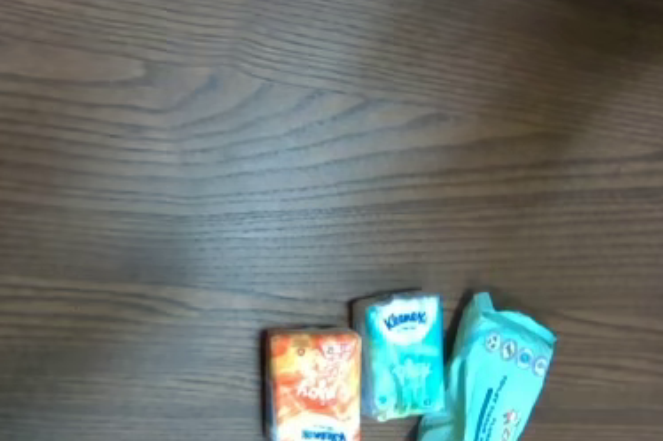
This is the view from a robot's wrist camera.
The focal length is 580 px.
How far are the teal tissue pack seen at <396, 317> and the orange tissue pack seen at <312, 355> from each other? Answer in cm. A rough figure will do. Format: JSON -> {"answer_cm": 6}
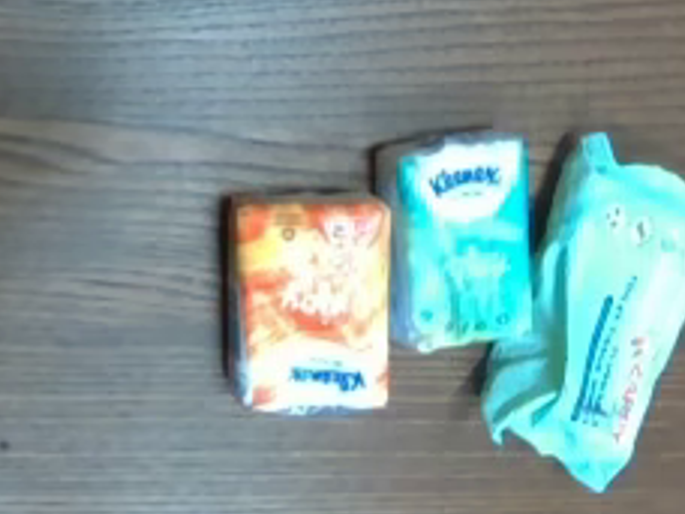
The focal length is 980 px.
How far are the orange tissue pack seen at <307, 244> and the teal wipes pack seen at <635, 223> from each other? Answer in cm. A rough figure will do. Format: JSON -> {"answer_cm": 13}
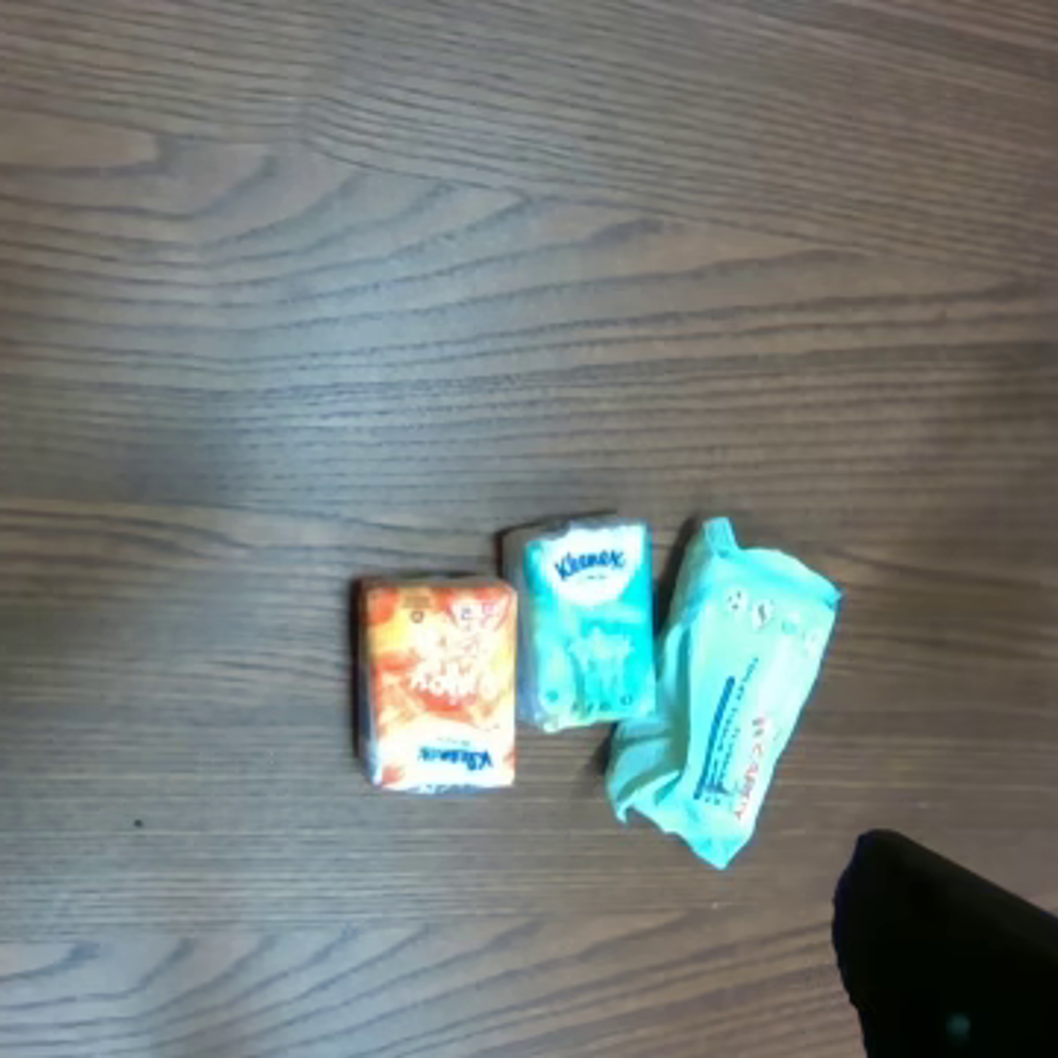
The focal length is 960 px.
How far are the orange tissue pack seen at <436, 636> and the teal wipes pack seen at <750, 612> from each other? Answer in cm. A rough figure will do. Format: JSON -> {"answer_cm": 13}
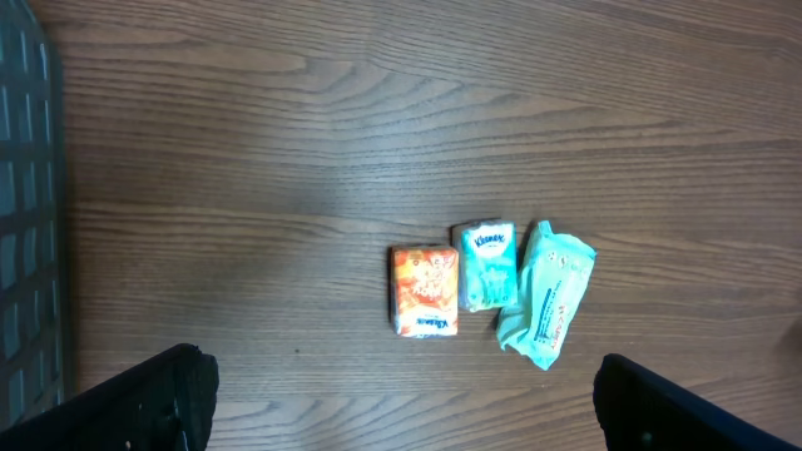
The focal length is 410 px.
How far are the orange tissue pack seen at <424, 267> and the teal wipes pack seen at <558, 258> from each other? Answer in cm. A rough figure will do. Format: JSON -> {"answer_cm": 13}
